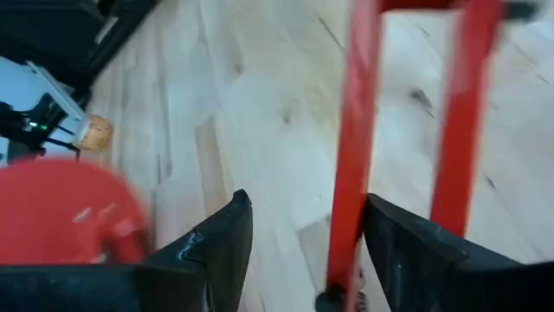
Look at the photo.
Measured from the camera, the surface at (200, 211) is 265 mm away.
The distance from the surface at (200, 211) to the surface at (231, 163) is 56 mm.
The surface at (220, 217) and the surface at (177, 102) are 314 mm apart.
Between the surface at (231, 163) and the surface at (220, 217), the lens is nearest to the surface at (220, 217).
